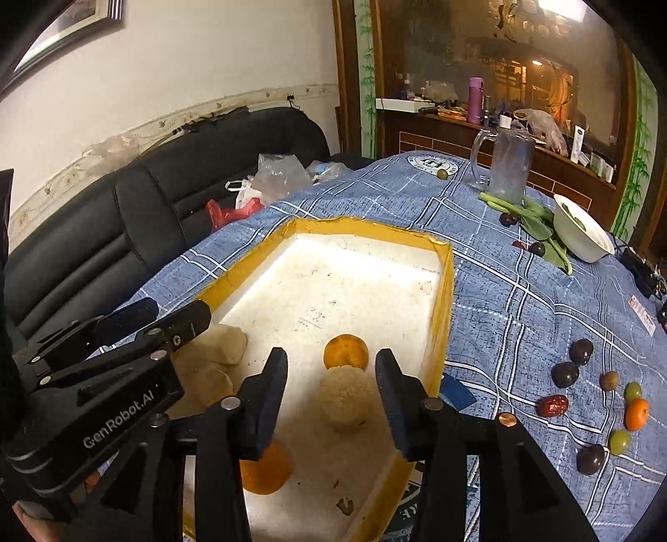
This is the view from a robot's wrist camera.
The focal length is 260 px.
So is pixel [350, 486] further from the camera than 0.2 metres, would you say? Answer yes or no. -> No.
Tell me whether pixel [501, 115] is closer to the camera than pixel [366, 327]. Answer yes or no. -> No.
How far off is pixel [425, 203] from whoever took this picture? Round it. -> 0.37 metres.
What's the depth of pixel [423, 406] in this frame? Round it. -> 0.07 metres.
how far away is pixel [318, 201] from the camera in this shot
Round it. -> 0.36 metres.
